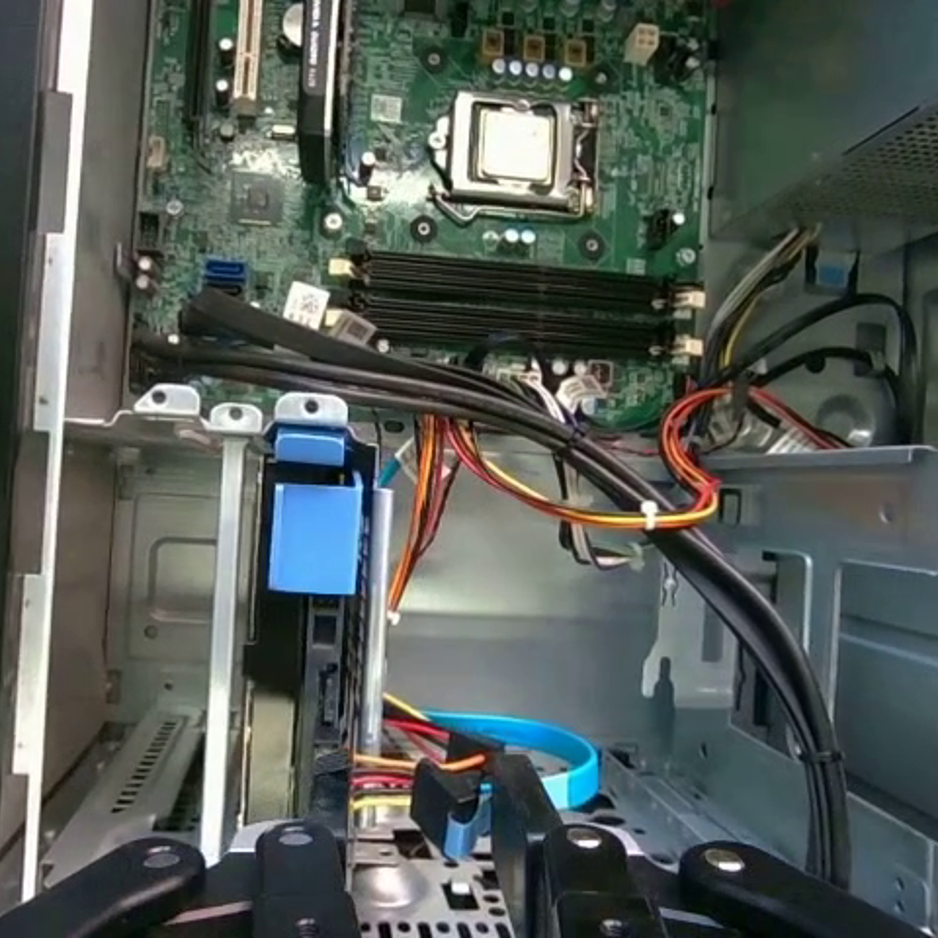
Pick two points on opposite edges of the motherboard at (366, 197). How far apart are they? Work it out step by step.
True span ~ 24.4 cm
Endpoints: (142, 186), (700, 214)
Span in pixels = sqrt((700 - 142)**2 + (214 - 186)**2) = 559 px
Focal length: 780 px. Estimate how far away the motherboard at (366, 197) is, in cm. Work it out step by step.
Depth = focal length * true span / span in pixels = 780 * 24.4 / 559 = 34.0 cm
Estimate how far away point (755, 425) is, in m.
0.35
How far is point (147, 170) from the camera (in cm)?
32.0
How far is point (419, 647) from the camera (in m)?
0.35
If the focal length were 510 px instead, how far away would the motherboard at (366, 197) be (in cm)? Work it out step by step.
Depth = focal length * true span / span in pixels = 510 * 24.4 / 559 = 22.3 cm
